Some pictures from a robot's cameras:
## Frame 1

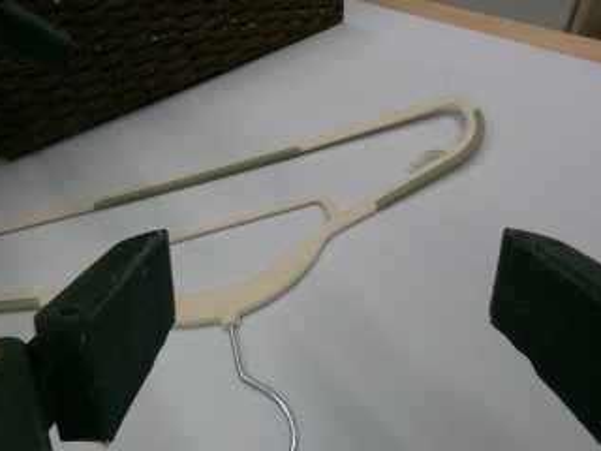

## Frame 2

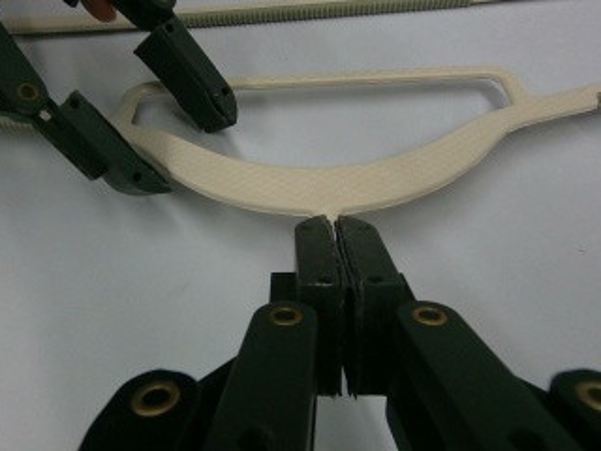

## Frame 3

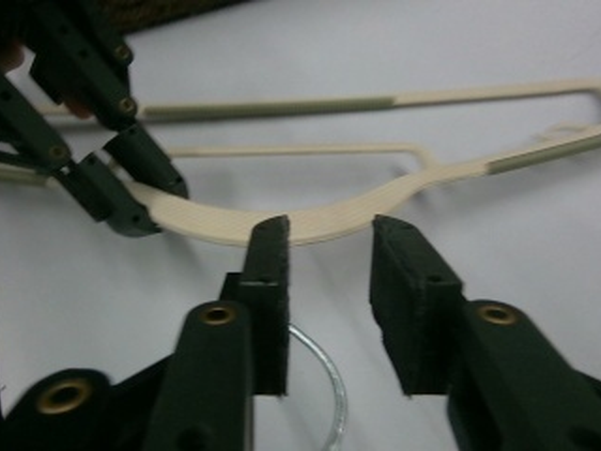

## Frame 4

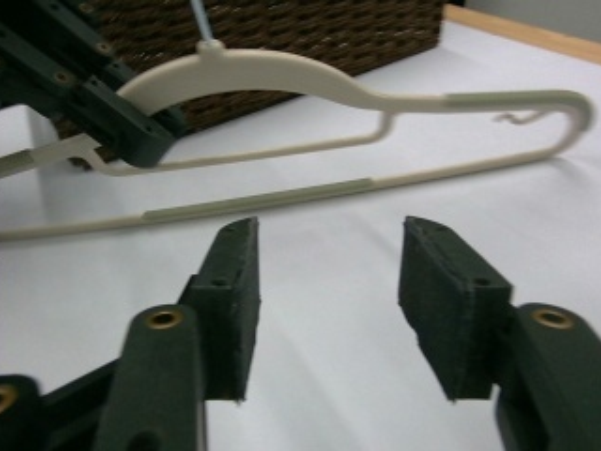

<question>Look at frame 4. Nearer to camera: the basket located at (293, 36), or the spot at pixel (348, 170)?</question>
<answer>The spot at pixel (348, 170)</answer>
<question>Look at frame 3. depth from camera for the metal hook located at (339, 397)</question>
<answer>15.3cm</answer>
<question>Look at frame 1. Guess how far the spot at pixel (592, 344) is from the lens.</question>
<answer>7.3cm</answer>
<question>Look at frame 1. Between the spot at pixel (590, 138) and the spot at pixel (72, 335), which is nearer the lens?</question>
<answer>The spot at pixel (72, 335)</answer>
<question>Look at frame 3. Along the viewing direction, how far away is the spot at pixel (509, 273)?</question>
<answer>18.0cm</answer>
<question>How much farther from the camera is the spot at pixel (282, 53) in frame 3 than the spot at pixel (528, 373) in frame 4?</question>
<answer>21.6cm</answer>
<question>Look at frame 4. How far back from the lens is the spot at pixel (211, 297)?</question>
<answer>7.2cm</answer>
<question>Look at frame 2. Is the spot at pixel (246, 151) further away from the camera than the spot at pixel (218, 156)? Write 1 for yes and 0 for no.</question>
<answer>1</answer>
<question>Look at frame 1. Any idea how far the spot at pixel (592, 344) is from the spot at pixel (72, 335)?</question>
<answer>8.8cm</answer>
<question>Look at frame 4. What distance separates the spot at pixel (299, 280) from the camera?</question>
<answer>21.9cm</answer>
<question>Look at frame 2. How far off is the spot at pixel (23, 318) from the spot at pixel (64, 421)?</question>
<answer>3.9cm</answer>
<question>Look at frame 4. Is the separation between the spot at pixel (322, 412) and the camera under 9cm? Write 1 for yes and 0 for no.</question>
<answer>0</answer>
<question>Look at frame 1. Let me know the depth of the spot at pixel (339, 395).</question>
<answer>17.5cm</answer>
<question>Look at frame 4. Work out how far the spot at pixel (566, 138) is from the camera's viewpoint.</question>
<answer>26.2cm</answer>
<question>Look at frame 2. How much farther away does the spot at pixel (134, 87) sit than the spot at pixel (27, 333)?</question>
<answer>4.2cm</answer>
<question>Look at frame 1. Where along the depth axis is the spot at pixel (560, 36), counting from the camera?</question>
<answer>42.7cm</answer>
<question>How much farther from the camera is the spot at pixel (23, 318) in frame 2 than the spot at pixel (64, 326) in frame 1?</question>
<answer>7.2cm</answer>
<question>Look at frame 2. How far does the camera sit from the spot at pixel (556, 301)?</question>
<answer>12.7cm</answer>
